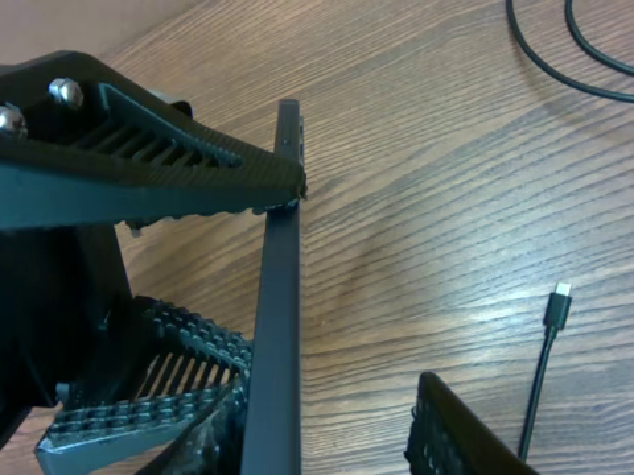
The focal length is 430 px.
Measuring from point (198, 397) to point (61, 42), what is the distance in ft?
1.641

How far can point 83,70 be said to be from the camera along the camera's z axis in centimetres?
11.7

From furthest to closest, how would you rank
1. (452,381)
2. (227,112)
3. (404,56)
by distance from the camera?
(227,112) → (404,56) → (452,381)

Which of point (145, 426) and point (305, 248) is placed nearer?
point (145, 426)

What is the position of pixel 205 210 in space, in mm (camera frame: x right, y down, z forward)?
(-25, -6, 98)

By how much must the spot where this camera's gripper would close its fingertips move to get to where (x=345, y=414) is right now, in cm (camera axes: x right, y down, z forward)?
(1.3, 8.5, 19.2)

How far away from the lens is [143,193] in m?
0.092

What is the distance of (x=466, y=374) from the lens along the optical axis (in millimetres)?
262

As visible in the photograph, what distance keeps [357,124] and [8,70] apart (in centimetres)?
26.5

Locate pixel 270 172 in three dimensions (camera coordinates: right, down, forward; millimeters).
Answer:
(-11, -16, 106)

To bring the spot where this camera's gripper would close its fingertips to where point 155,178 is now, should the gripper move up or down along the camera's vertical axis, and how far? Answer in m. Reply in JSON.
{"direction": "up", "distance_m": 0.047}

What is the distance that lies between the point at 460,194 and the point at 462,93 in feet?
0.268

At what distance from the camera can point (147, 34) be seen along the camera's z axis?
48.7 centimetres

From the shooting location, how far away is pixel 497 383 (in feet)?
0.834

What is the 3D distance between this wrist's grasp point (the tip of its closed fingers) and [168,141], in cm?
7.8

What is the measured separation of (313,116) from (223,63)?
12.7 cm

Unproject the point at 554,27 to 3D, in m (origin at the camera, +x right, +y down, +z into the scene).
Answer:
(0.174, -0.154, 0.299)

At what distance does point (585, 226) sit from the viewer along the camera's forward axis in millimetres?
256

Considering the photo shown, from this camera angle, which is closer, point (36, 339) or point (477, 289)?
point (36, 339)

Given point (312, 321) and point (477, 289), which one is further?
point (312, 321)

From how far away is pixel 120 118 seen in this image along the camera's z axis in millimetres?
119

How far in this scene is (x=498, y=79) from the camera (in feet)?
1.001

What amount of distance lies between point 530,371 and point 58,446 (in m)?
0.237

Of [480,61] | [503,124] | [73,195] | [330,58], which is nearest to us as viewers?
[73,195]

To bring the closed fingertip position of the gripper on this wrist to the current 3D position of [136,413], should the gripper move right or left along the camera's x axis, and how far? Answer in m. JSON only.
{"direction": "left", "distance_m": 0.064}

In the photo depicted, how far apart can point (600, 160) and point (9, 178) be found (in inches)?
11.89

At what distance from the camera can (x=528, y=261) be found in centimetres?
26.4
